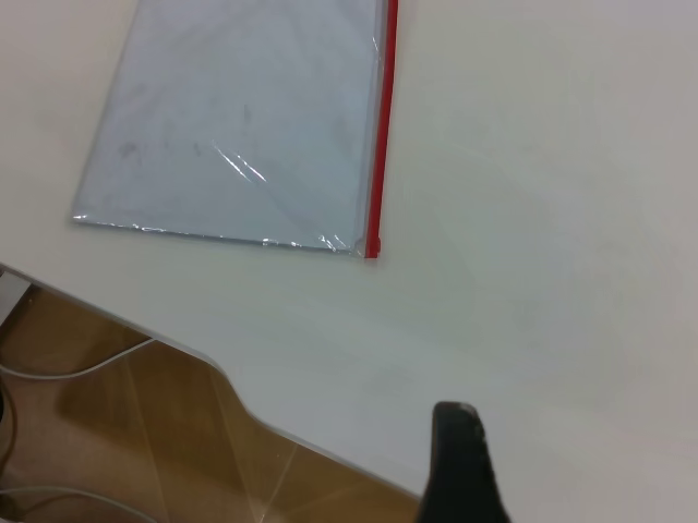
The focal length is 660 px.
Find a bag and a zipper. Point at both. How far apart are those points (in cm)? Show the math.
Bag: at (252, 121), depth ≈ 54.8 cm
Zipper: at (381, 131), depth ≈ 54.5 cm
Difference across the image ≈ 10.6 cm
Depth difference = 54.8 - 54.5 = 0.3 cm
Distance = √(difference across the image² + depth difference²) = √(10.6² + 0.3²) = 10.6 cm
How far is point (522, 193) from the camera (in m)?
0.527
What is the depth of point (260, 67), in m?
0.572
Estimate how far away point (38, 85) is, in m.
0.558
